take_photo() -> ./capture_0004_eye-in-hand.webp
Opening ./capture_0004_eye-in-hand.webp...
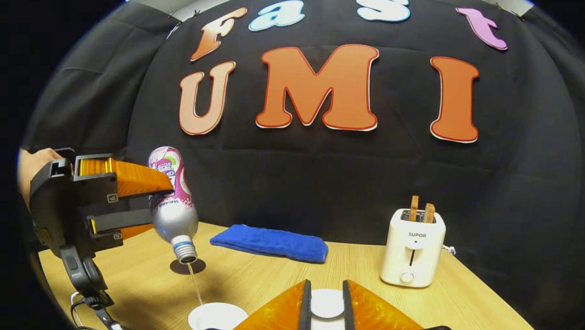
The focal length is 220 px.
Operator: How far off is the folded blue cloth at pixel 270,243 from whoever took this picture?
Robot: 60.4 centimeters
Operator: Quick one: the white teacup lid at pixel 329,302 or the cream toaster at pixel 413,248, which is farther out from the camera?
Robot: the cream toaster
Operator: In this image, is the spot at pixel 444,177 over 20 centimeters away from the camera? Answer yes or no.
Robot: yes
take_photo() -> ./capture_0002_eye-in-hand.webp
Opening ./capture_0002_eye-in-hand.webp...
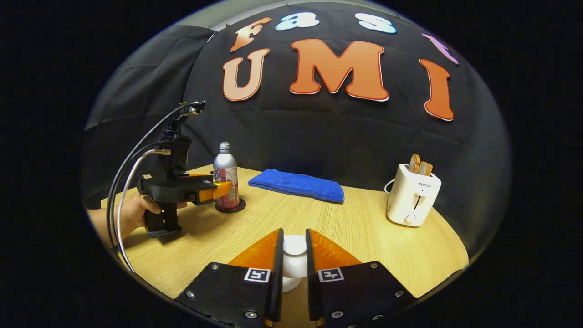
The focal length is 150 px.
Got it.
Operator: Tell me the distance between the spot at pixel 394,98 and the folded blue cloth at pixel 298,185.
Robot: 53.3 centimeters
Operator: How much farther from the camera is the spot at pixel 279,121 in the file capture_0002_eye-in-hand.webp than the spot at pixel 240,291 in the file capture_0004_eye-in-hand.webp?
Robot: 24.4 centimeters
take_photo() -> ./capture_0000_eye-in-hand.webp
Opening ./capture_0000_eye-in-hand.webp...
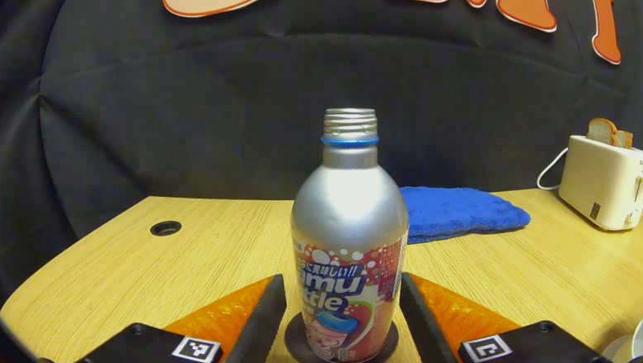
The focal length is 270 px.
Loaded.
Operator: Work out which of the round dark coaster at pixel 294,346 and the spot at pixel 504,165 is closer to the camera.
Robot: the round dark coaster at pixel 294,346
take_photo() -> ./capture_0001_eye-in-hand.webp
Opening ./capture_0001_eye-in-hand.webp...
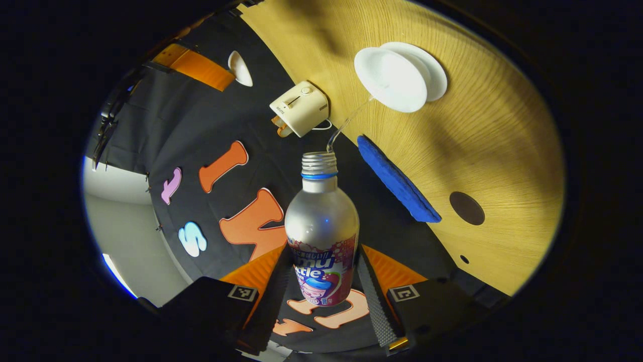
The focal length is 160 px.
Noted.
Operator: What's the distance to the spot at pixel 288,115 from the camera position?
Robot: 42.5 centimeters
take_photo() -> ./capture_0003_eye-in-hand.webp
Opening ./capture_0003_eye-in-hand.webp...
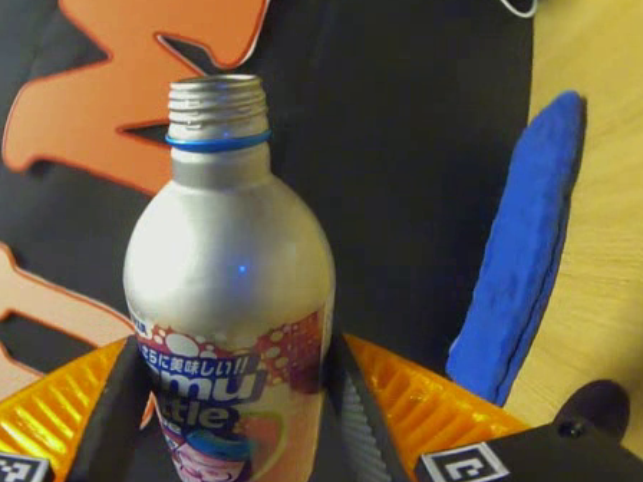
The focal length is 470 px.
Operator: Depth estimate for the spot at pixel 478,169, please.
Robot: 56.4 centimeters
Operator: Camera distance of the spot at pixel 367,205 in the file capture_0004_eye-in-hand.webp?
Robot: 59.3 centimeters
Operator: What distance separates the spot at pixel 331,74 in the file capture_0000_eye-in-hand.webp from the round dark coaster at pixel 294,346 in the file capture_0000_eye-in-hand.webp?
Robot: 37.3 centimeters
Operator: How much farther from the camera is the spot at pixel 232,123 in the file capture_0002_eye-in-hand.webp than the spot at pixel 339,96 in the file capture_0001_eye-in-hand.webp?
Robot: 34.2 centimeters
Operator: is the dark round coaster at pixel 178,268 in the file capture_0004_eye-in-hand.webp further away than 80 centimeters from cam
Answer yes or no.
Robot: no
